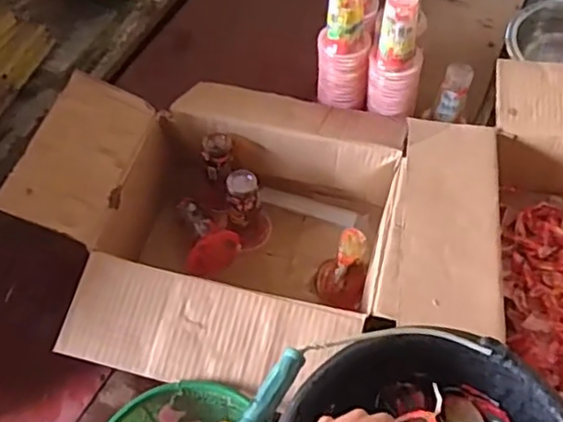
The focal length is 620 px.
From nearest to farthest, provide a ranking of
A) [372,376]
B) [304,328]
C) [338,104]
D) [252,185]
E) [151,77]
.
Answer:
[372,376]
[304,328]
[252,185]
[338,104]
[151,77]

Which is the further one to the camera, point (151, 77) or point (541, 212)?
point (151, 77)

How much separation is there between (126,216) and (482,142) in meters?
0.475

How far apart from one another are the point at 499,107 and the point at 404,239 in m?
0.248

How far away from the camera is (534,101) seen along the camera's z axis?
0.827m

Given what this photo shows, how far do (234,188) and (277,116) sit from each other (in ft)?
0.454

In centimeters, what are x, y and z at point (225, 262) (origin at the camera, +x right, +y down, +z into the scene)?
(-7.4, 6.9, 84.1)

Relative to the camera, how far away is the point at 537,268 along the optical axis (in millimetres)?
820

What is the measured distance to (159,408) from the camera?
2.284ft

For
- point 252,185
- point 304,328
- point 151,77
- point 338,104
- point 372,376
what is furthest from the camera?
point 151,77

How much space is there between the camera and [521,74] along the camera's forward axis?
0.846m

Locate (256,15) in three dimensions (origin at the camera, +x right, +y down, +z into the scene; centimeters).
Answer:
(-4.9, -38.6, 121.3)

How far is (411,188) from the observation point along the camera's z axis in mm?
775

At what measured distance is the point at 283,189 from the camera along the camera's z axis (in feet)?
3.007

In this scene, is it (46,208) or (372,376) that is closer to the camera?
(372,376)

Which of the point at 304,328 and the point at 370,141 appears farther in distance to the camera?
the point at 370,141

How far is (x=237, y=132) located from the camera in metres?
0.855

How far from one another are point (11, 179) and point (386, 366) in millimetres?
476

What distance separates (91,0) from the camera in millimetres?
1062

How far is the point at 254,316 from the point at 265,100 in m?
0.343

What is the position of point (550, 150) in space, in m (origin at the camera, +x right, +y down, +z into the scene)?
(0.365, -0.082, 0.825)

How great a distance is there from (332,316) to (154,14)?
69.1 centimetres

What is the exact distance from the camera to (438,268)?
0.717m
